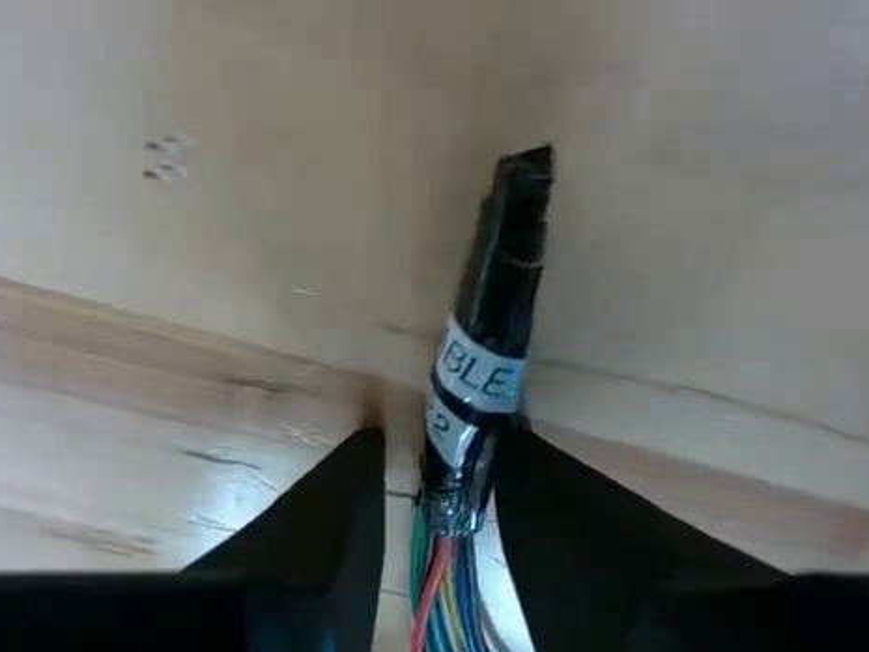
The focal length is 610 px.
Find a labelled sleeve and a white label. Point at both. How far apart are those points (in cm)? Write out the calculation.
Labelled sleeve: pixel (441, 490), depth ≈ 10.0 cm
White label: pixel (484, 365), depth ≈ 8.8 cm
Gap across the image ≈ 2.2 cm
Depth gap = 10.0 - 8.8 = 1.2 cm
Distance = √(gap across the image² + depth gap²) = √(2.2² + 1.2²) = 2.5 cm
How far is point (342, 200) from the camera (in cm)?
7.8
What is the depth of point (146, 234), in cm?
8.0
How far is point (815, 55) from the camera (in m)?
0.070
